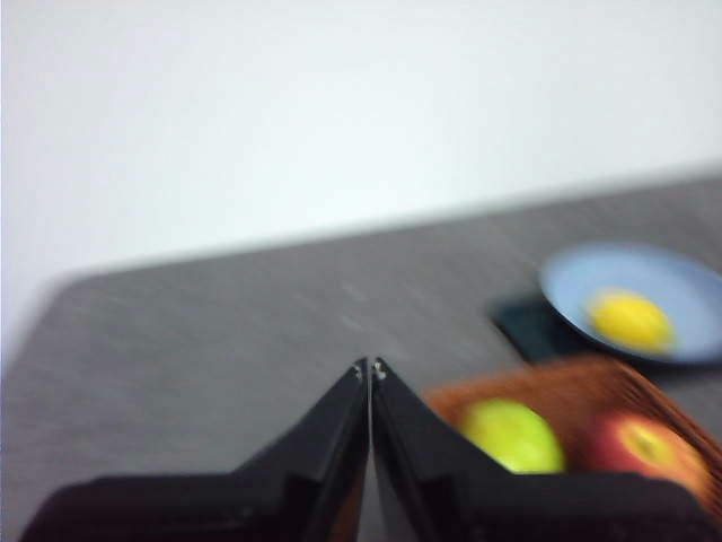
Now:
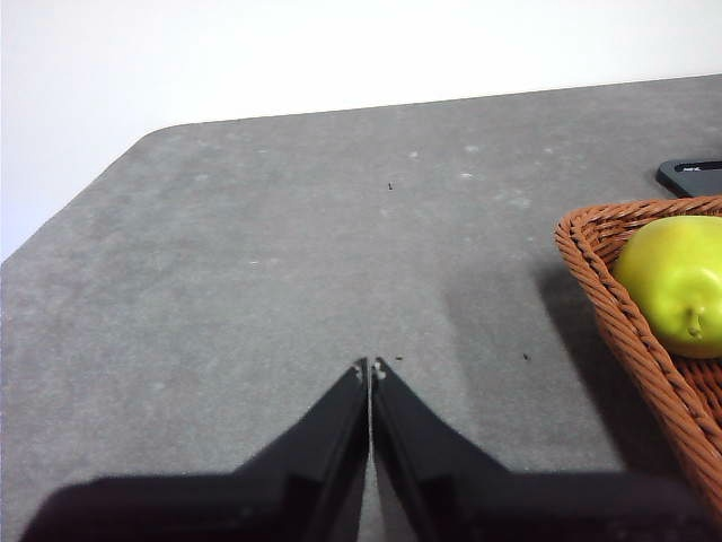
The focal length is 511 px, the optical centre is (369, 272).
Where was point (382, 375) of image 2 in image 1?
on the gripper
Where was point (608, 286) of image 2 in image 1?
hidden
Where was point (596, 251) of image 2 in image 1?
hidden
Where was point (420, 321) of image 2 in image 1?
hidden
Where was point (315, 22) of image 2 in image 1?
[210, 186]
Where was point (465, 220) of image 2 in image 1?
hidden
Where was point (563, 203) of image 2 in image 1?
[428, 352]
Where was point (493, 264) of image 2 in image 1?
hidden
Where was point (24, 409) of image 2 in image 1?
out of view
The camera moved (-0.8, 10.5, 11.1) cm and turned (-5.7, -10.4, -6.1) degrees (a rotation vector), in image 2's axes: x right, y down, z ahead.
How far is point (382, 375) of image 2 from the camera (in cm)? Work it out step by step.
Match in image 1: it moves with the camera, so can't triangulate
Depth ≈ 11.9 cm
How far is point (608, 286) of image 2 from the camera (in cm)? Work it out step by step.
Match in image 1: hidden, so can't triangulate
Depth ≈ 24.2 cm
